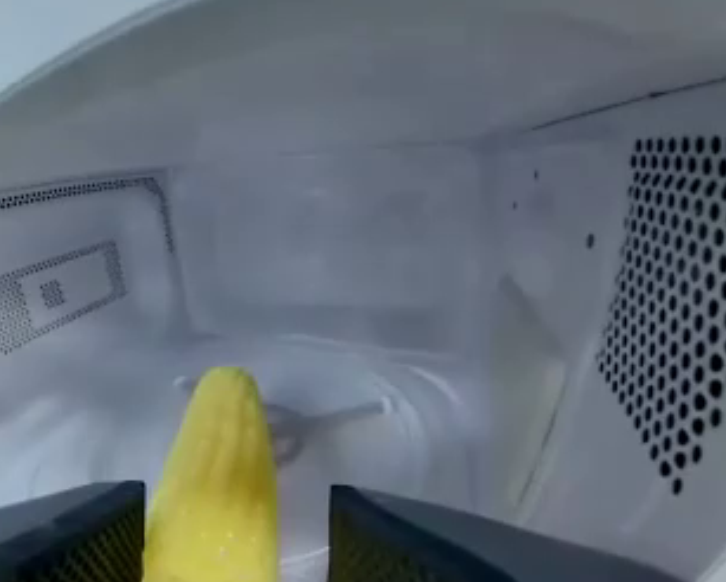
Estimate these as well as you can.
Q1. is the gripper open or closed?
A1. it's at least partly open, with a gap between its two fingers.

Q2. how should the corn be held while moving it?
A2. gently but firmly, without squashing it

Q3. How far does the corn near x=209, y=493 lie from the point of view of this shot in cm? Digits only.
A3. 10

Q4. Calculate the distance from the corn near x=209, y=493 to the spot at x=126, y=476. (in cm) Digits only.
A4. 10

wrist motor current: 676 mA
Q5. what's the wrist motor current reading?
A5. the wrist motor current is 676 mA.

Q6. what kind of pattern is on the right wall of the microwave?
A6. it has a patch of small dark round holes arranged in rows.

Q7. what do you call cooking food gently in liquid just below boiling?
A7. simmering

